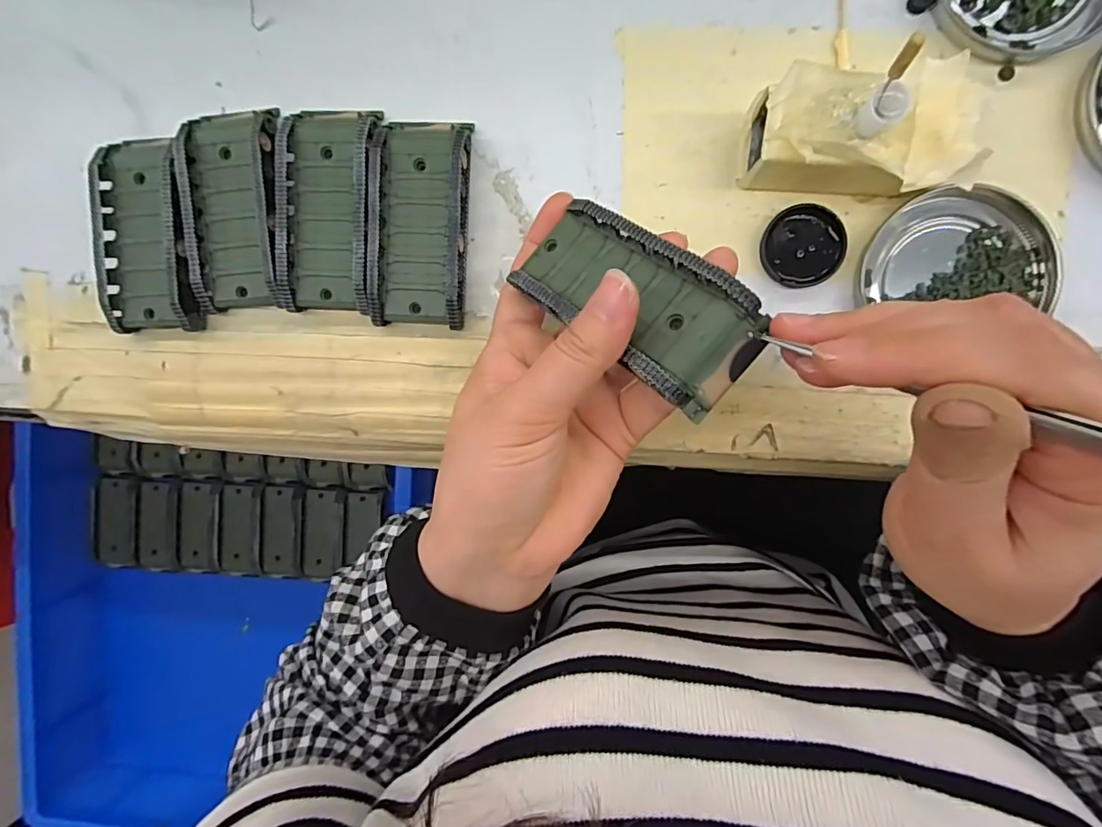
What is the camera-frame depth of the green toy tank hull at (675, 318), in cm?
18.4
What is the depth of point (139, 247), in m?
0.244
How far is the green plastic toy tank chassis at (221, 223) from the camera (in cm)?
24.7
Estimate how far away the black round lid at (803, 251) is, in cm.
23.0
